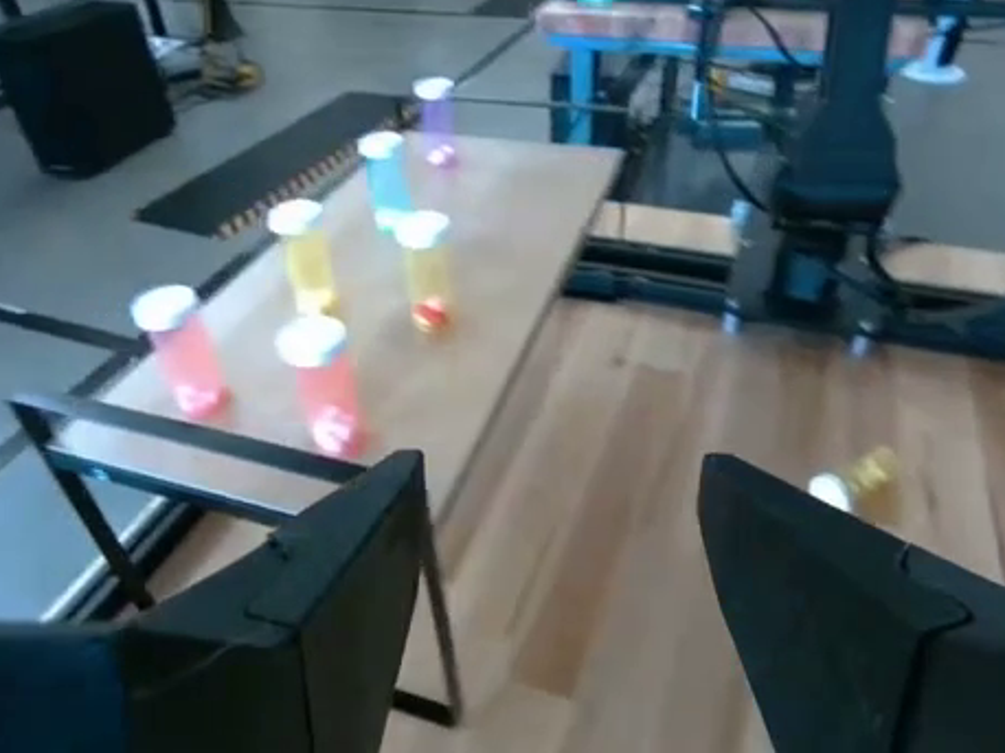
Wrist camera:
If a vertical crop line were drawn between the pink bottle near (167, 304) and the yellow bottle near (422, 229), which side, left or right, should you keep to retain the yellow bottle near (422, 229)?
Right
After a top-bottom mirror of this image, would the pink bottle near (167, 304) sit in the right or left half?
Left
